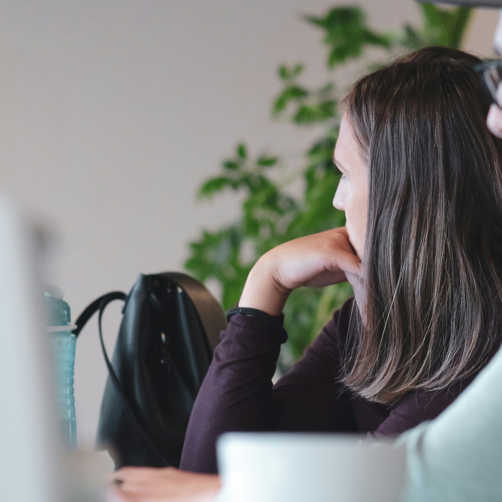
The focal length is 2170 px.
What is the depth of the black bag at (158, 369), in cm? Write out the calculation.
Opposite edges: (153, 273), (153, 466)
Physical size ≈ 22.6 cm
Apparent size = 466 - 273 = 193 px
Distance = focal length * physical size / apparent size = 2170 * 22.6 / 193 = 254.1 cm
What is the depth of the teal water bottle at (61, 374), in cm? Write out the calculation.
Opposite edges: (55, 287), (75, 446)
Physical size ≈ 17.5 cm
Apparent size = sqrt((75 - 55)^2 + (446 - 287)^2) = 160 px
Distance = focal length * physical size / apparent size = 2170 * 17.5 / 160 = 237.3 cm
